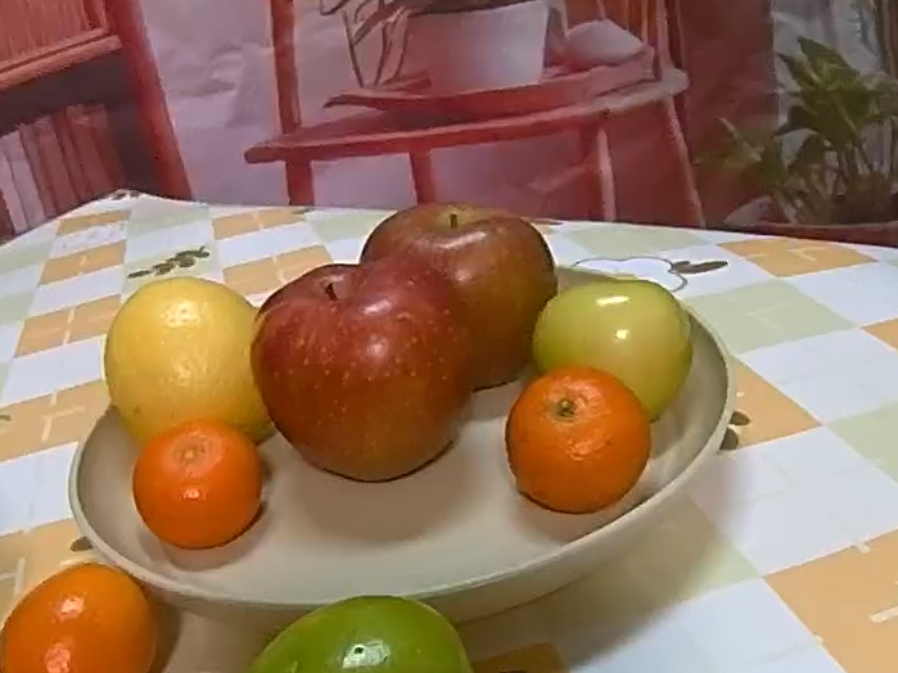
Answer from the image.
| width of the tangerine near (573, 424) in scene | 37 millimeters |
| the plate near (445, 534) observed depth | 254 millimeters |
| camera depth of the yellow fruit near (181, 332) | 282 millimeters |
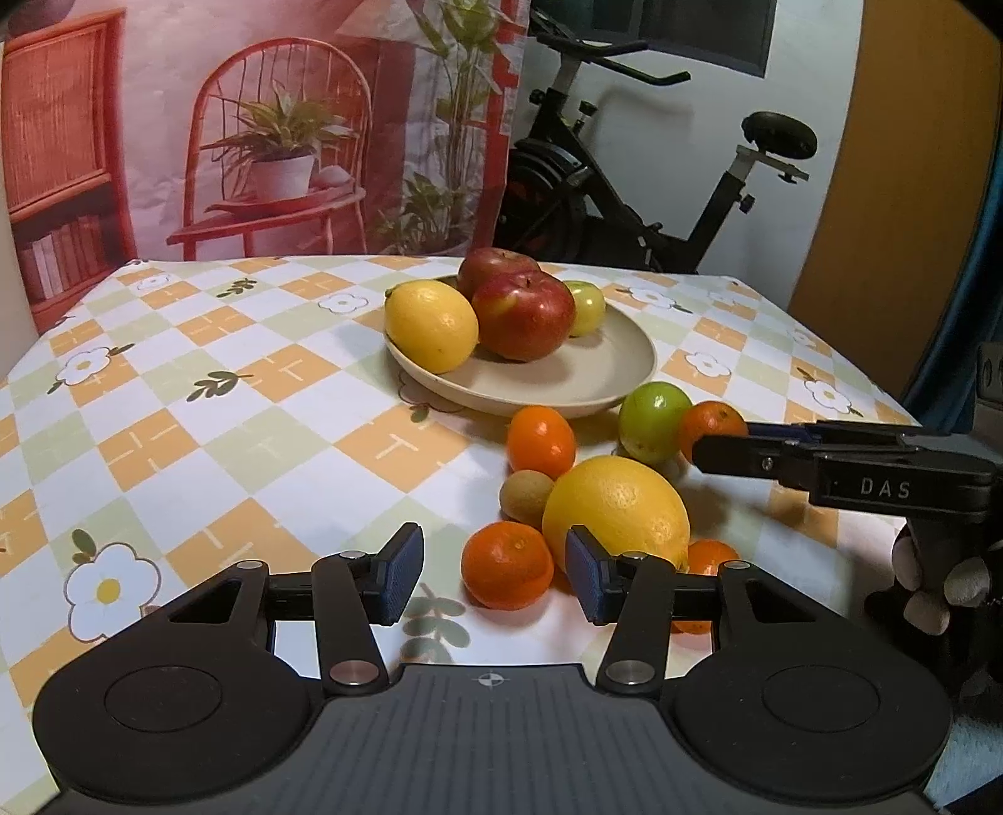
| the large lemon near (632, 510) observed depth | 165 millimeters |
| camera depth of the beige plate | 324 millimeters |
